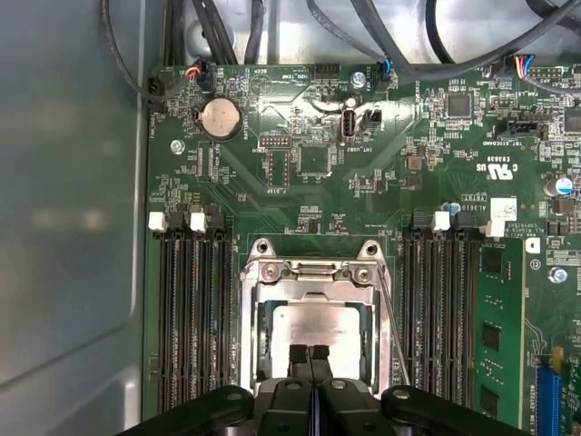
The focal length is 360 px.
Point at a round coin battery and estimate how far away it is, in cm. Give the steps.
Location: (218, 118)
Edge pixels: (206, 104), (236, 135)
Apparent span = √((236 − 206)² + (135 − 104)²) = 43 px
Physical span ≈ 2.2 cm
Distance = focal length × physical span ÷ apparent span = 360 × 2.2 ÷ 43 = 18.4 cm
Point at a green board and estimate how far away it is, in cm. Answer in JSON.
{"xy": [300, 163], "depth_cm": 18.7}
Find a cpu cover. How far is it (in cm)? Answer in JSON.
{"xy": [313, 289], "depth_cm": 17.8}
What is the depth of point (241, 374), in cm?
18.4
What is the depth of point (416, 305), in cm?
18.0
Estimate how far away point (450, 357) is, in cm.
17.8
